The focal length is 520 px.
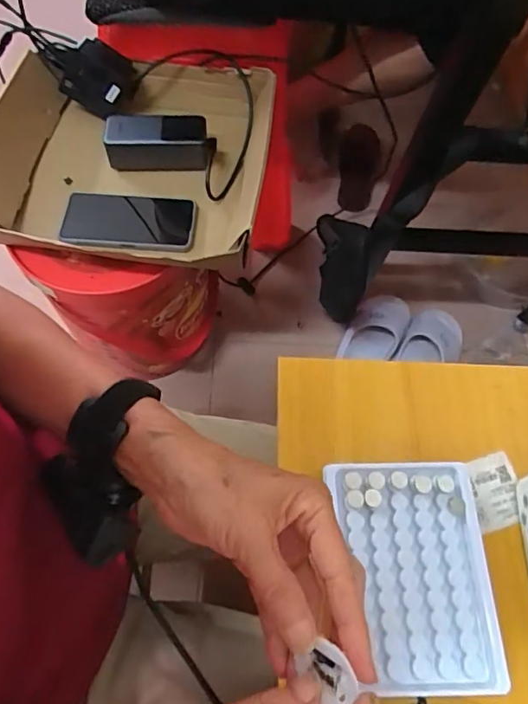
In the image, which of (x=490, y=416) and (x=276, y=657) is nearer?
(x=276, y=657)

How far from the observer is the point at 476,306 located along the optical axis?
3.394 feet

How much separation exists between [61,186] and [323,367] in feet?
1.458

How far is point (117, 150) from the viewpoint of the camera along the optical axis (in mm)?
639

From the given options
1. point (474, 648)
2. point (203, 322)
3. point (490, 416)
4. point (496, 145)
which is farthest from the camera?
point (203, 322)

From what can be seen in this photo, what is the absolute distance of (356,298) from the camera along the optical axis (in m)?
0.754

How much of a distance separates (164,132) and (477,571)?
0.568 meters

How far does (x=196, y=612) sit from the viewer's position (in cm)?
52.1

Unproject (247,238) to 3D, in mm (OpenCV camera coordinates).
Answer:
(-19, -130, 575)

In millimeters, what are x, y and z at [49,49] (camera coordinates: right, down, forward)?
(-274, -387, 621)

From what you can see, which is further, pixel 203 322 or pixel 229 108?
pixel 203 322

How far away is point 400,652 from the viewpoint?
34.1 centimetres

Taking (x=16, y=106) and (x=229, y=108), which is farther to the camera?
(x=229, y=108)

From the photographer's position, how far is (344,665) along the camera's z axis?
0.252 metres

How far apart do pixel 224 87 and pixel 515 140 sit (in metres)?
0.379

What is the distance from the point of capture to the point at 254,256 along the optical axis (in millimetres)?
1010

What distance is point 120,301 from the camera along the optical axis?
64.3cm

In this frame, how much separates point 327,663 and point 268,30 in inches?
25.72

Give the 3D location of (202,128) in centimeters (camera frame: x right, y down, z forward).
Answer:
(-7.9, -28.6, 63.5)

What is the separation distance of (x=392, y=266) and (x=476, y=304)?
0.177m

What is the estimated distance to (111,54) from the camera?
630mm

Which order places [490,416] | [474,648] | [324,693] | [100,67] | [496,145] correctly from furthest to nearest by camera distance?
[100,67], [496,145], [490,416], [474,648], [324,693]

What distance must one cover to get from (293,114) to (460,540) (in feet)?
2.279
